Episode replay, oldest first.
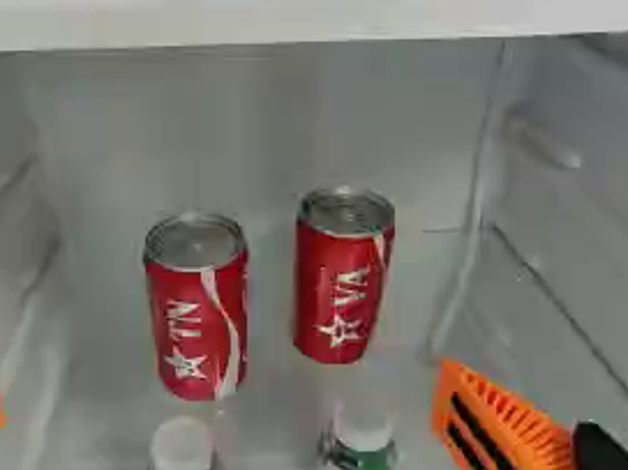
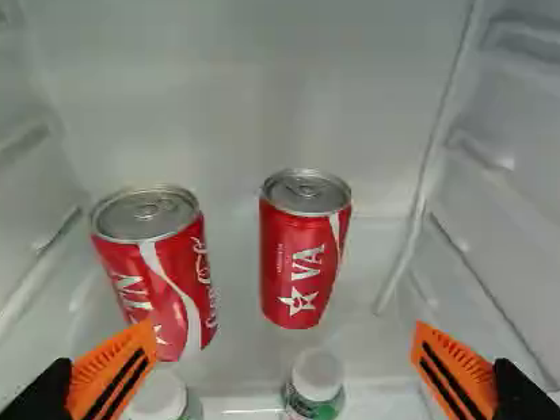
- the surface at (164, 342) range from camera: 7.6 in
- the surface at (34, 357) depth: 10.7 in
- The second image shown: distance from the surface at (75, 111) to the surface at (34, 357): 9.0 in
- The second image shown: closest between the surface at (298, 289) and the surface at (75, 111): the surface at (298, 289)
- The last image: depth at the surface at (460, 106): 13.1 in
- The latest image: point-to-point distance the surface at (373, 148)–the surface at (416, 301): 7.5 in
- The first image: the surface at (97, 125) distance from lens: 16.9 in
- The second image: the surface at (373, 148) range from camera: 13.9 in
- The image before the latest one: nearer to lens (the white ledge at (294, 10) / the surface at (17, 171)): the white ledge at (294, 10)
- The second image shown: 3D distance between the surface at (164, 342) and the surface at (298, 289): 3.6 in
